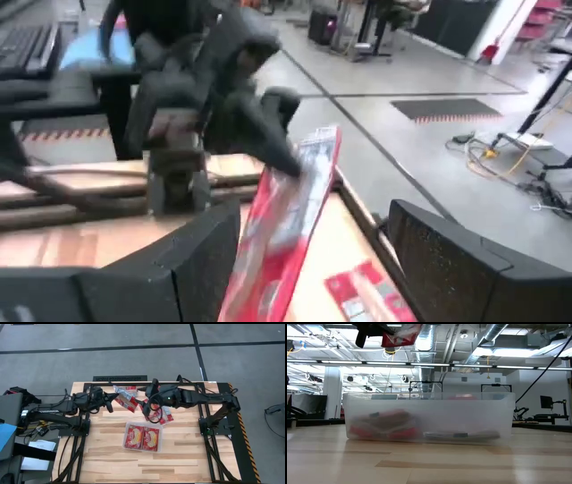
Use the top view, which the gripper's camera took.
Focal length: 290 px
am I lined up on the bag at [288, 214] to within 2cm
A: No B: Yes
A
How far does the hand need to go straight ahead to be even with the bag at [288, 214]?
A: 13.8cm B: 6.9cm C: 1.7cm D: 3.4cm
B
